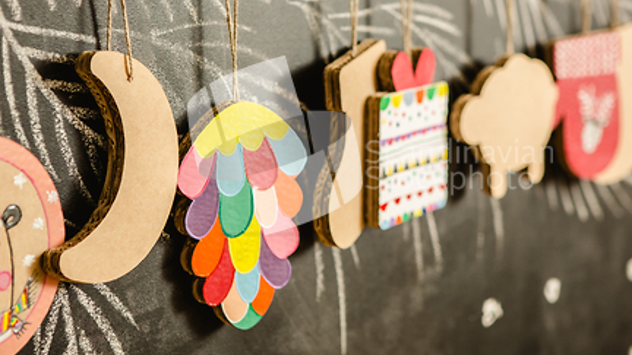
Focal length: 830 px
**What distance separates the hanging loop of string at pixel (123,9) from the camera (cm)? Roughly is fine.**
around 41 centimeters

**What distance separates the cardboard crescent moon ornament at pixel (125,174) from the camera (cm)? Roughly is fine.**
around 41 centimeters

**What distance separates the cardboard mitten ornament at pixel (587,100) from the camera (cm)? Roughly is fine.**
around 60 centimeters

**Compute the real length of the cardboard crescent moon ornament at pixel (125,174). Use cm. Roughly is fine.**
around 11 centimeters

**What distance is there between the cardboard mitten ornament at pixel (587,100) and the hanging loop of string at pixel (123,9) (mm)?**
around 344 millimeters

